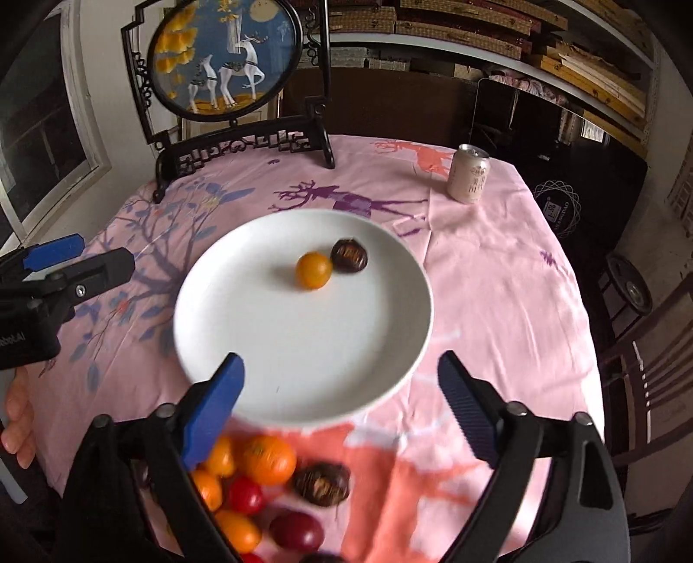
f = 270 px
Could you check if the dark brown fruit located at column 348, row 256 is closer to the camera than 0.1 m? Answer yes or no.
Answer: no
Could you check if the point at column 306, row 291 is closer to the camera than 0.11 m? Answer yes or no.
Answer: no
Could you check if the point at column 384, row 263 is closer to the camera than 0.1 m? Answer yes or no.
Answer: no
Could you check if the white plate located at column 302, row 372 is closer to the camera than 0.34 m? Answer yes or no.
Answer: yes
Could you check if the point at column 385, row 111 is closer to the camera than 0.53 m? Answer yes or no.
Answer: no
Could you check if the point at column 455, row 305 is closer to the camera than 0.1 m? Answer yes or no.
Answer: no
